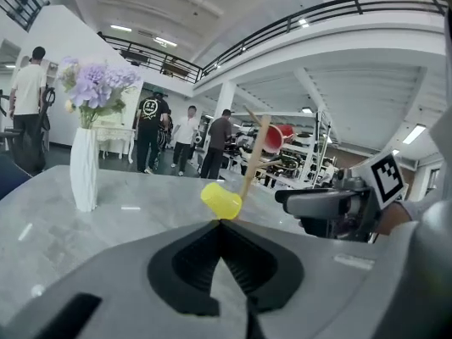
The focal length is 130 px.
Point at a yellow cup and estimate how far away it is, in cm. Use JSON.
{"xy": [226, 203], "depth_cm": 26.9}
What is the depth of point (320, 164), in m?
1.55
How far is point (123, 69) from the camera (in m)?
0.19
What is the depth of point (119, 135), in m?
2.21
